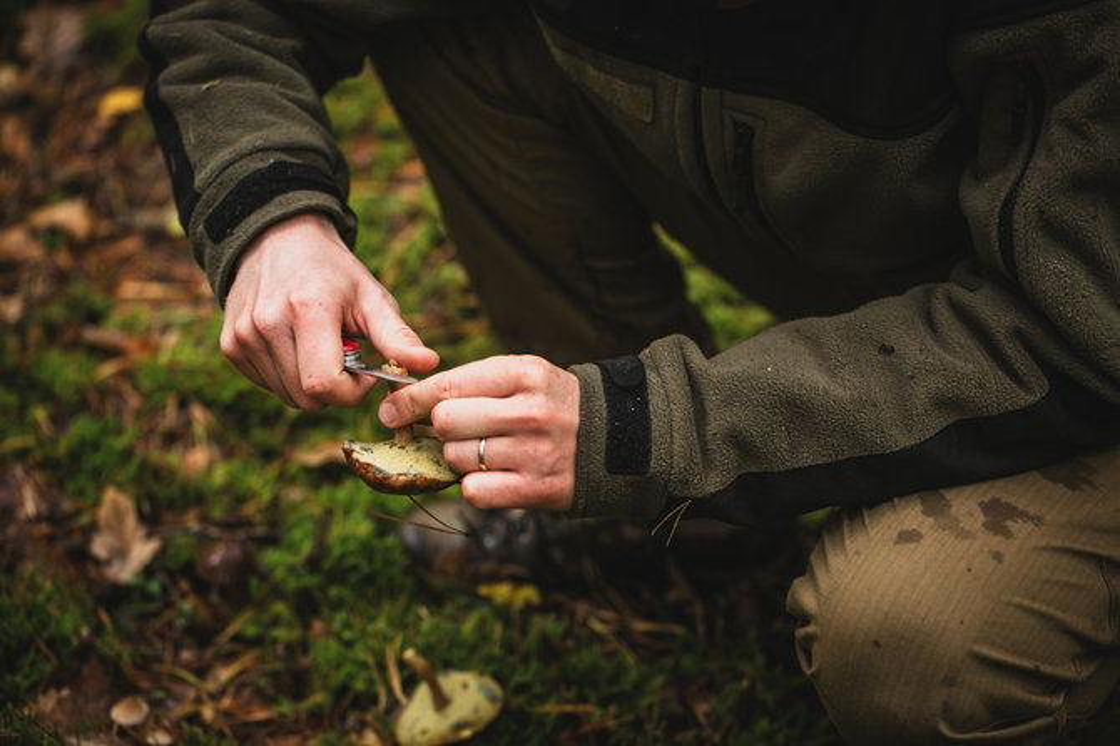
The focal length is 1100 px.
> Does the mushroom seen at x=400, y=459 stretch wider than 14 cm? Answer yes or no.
no
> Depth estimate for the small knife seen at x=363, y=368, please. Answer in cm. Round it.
About 59 cm.
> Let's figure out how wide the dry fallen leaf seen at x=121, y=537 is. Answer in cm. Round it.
Approximately 5 cm.
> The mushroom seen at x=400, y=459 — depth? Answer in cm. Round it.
Roughly 59 cm from the viewpoint.
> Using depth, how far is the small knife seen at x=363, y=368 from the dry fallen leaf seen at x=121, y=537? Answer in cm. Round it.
Around 36 cm.
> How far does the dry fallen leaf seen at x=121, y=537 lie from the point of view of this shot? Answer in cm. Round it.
It's about 83 cm away.
